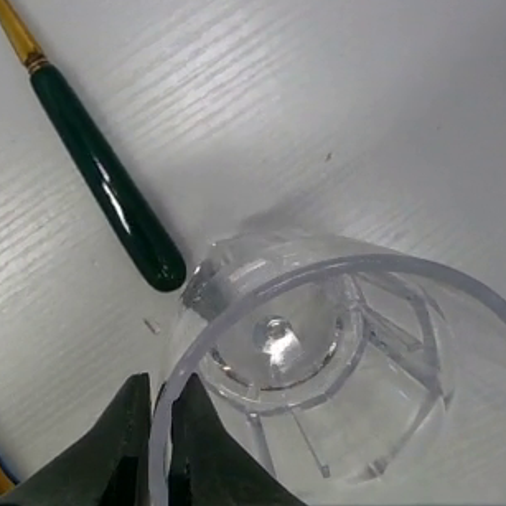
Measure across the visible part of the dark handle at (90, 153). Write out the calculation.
True size: about 8.3 cm
Opposite edges: (36, 70), (176, 287)
Apparent size = sqrt((176 - 36)^2 + (287 - 70)^2) = 258 px
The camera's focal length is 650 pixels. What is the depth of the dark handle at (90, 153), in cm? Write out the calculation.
Depth = focal length * true size / apparent size = 650 * 8.3 / 258 = 20.9 cm
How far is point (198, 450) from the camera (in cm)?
9.6
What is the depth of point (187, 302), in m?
0.228
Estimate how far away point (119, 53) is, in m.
0.212
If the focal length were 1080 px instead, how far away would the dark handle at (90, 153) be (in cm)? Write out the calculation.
Depth = focal length * true size / apparent size = 1080 * 8.3 / 258 = 34.7 cm
